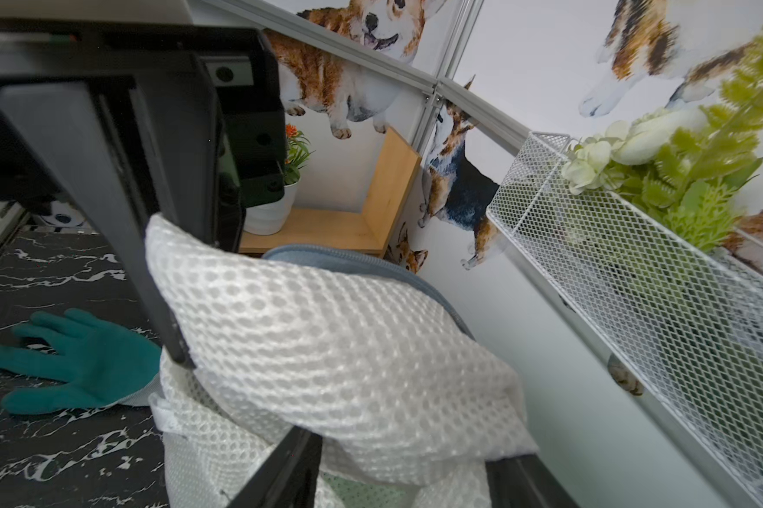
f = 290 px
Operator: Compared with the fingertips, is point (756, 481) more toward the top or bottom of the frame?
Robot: bottom
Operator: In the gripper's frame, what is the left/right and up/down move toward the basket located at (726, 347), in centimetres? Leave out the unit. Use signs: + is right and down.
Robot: 24.9, 6.7
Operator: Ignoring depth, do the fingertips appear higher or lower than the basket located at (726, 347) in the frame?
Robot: lower
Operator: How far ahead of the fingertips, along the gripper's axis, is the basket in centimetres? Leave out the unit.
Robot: 11.4
